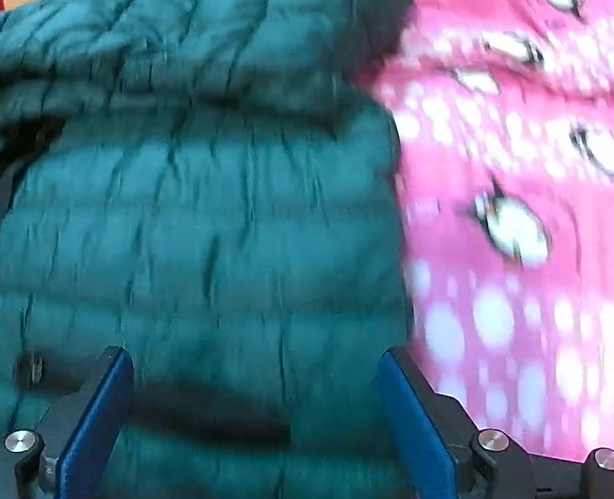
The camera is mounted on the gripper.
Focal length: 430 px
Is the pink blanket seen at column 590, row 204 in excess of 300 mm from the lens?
Nope.

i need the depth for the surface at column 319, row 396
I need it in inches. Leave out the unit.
5.3

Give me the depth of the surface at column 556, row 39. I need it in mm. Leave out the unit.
272

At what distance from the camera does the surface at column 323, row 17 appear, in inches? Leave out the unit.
8.5

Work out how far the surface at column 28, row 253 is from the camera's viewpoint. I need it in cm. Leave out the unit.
17.3

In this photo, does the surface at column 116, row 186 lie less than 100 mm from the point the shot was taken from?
Nope.

